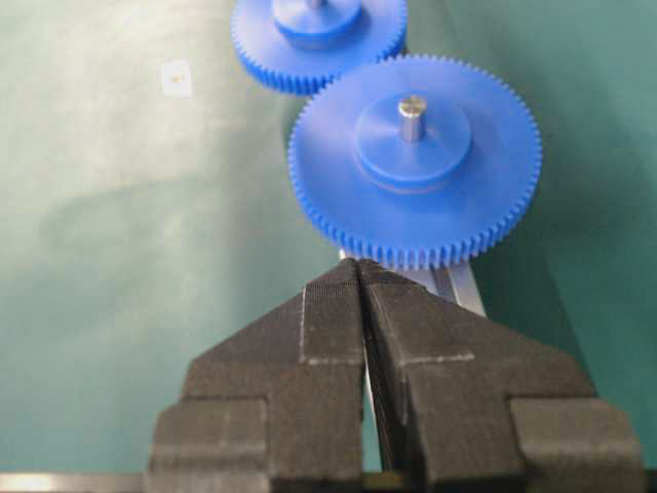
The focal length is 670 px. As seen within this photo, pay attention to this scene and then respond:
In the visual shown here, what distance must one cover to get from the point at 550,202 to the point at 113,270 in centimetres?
24.1

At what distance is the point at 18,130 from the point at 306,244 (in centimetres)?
21.3

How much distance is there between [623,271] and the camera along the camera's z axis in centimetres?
33.5

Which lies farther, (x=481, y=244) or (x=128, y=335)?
(x=128, y=335)

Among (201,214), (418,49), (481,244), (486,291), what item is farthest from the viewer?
(418,49)

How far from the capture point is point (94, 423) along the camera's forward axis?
1.069 ft

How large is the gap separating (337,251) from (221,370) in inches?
10.48

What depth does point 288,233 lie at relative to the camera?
36.7 centimetres

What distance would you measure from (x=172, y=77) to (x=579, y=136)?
0.26m

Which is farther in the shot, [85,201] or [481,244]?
[85,201]

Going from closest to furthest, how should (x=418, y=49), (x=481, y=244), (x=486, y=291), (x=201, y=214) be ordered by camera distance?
(x=481, y=244), (x=486, y=291), (x=201, y=214), (x=418, y=49)

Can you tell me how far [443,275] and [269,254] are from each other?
0.10 meters

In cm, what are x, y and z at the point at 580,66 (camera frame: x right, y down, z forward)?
(15.5, -11.5, 40.4)

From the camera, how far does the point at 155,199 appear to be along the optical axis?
39.0 centimetres

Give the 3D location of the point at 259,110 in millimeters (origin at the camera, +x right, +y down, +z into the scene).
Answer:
(-40, -91, 415)

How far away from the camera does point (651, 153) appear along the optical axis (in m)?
0.37

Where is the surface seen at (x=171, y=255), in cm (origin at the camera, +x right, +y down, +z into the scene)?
(-8.4, -0.1, 36.9)

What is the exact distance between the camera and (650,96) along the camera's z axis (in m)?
0.39

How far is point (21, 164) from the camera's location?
41.6 centimetres

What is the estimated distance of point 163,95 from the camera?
1.413ft

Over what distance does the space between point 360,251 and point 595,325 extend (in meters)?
0.12

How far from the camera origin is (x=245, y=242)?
1.207ft

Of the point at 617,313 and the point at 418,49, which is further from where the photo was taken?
the point at 418,49
